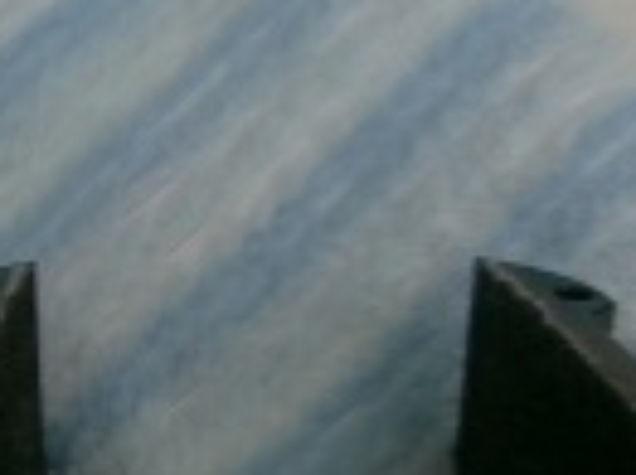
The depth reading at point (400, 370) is 126 mm.
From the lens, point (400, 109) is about 144 mm away.
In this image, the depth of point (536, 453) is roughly 88 mm.
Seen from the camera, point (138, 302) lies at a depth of 125 mm.
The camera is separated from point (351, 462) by 119 mm.
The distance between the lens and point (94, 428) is 116 mm.
